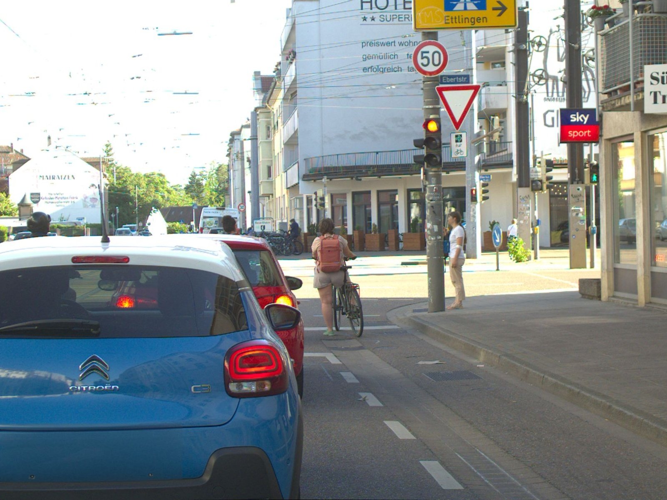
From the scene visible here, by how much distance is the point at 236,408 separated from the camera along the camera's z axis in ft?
18.6

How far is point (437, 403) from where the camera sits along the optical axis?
495 inches

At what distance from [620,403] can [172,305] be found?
6227 mm

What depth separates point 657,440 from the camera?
997 cm

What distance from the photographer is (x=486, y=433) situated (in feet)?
35.2

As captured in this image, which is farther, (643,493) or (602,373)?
(602,373)

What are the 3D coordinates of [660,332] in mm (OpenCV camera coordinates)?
(3861, 968, 16978)

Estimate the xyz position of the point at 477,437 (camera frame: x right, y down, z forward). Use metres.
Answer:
(1.07, 1.39, 10.66)

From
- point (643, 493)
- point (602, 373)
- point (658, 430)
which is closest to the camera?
point (643, 493)

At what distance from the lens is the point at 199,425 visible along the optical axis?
221 inches

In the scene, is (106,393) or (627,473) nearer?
(106,393)

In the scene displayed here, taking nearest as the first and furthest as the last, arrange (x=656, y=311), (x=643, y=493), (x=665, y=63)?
(x=643, y=493) → (x=665, y=63) → (x=656, y=311)

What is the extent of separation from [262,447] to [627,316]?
15.1 m

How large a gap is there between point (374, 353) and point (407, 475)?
9.10m

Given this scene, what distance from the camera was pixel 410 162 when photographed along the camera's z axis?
244 ft

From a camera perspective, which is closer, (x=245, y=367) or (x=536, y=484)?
(x=245, y=367)

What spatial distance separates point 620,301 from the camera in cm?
2320

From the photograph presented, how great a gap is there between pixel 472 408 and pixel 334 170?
62043 mm

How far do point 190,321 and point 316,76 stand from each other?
6898 cm

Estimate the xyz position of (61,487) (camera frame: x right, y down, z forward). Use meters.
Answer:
(-1.05, 0.91, 5.49)

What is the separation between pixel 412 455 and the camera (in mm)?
9638

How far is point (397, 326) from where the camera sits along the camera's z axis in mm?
21639

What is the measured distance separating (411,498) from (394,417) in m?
3.52
